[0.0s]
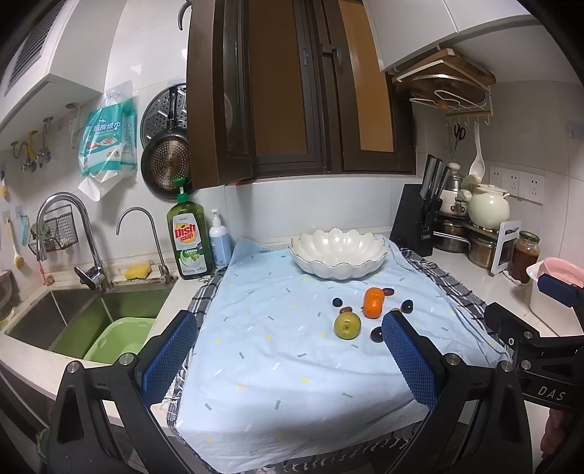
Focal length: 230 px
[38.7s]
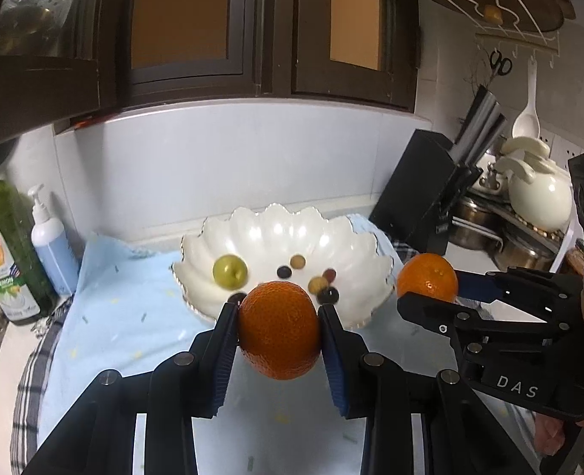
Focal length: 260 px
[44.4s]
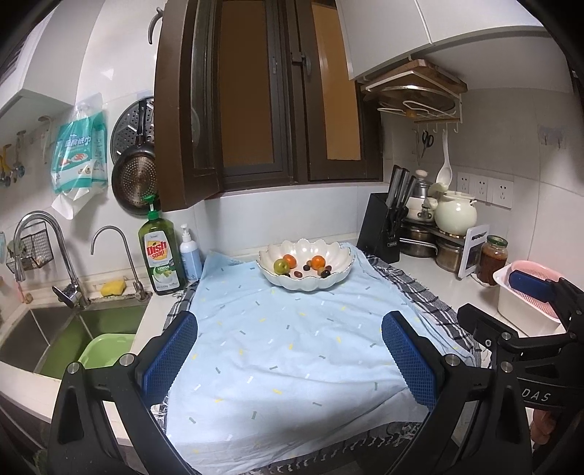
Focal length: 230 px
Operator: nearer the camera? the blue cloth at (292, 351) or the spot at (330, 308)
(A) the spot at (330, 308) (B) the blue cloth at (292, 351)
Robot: (B)
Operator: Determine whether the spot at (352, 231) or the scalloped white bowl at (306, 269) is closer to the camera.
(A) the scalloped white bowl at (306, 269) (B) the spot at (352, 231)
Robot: (A)
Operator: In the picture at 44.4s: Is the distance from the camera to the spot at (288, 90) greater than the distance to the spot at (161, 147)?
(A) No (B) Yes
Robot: (B)
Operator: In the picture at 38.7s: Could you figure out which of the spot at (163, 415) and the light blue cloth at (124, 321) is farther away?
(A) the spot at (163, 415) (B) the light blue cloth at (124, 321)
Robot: (B)
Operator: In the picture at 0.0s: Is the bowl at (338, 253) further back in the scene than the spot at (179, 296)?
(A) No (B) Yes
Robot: (B)
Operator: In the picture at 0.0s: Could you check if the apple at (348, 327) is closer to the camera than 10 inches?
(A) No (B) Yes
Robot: (A)
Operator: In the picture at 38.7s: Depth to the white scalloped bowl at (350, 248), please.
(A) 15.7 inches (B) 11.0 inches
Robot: (A)
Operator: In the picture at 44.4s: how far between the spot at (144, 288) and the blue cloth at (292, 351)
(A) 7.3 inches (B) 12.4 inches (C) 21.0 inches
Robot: (C)
